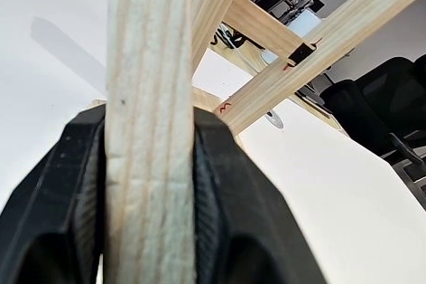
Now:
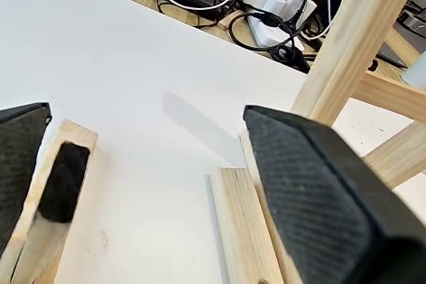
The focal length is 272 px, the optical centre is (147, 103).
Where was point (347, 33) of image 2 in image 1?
out of view
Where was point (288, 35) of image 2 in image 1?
hidden
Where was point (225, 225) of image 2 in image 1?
hidden
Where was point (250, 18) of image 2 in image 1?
out of view
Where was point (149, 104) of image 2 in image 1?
[11, 24]
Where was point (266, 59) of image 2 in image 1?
hidden
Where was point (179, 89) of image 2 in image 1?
[56, 18]
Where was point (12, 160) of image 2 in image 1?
on the gripper
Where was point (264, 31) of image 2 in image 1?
out of view
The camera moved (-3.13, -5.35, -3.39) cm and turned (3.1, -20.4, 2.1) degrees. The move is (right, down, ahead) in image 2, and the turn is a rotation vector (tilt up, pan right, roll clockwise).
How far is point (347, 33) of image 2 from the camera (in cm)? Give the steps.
Match in image 1: out of view, so can't triangulate
Estimated depth ~ 19.2 cm
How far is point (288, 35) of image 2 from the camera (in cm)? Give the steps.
Match in image 1: hidden, so can't triangulate
Estimated depth ~ 52.9 cm
